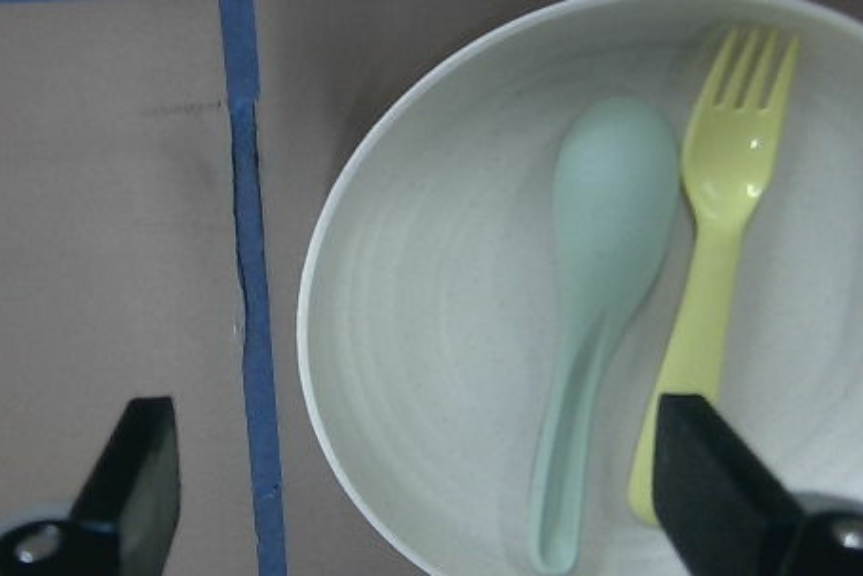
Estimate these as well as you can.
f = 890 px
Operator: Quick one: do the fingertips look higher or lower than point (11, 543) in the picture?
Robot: Higher.
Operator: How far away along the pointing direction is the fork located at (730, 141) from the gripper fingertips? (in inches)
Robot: ~3.8 inches.
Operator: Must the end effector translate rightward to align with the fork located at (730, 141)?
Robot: Yes.
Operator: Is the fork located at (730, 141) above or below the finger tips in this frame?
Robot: Above.
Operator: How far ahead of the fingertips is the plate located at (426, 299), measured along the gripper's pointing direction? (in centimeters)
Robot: ~11.9 centimeters.
